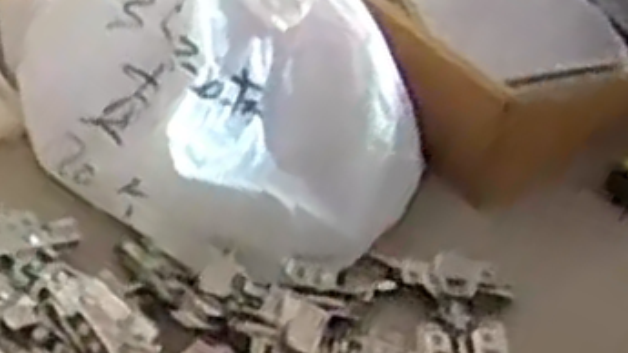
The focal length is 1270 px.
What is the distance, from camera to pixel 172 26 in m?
0.85

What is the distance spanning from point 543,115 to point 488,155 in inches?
2.86

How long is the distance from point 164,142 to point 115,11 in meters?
0.10

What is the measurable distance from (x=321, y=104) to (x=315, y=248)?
10.7 centimetres

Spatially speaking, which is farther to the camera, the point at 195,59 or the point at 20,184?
the point at 20,184

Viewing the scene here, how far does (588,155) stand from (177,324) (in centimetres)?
40.3

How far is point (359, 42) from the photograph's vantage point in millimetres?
867

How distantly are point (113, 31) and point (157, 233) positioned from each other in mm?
142

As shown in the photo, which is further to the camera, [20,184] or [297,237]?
[20,184]

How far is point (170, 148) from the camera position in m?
0.82

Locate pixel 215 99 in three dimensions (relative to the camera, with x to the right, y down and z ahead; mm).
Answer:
(-65, -51, 840)

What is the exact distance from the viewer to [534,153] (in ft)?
3.37

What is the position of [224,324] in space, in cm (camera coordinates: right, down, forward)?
(-5.7, 9.4, 81.6)

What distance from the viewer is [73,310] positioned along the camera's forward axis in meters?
0.73

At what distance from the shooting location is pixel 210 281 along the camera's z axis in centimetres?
87.4

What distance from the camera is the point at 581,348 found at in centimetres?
97.1

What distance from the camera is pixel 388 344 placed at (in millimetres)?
805

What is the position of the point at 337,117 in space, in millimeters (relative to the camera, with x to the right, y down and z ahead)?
(17, -42, 897)

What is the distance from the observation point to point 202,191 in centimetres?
83.5

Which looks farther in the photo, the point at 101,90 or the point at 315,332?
the point at 101,90

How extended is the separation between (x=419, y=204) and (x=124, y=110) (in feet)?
0.79
